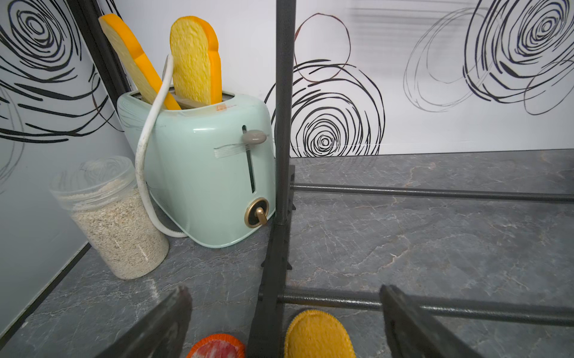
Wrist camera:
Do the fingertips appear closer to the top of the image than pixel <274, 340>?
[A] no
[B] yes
[B]
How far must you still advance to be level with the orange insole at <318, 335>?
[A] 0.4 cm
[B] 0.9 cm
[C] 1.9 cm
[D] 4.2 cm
[D]
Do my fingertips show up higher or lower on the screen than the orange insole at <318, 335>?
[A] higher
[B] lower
[A]
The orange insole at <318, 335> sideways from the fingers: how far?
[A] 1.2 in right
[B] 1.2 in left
[A]
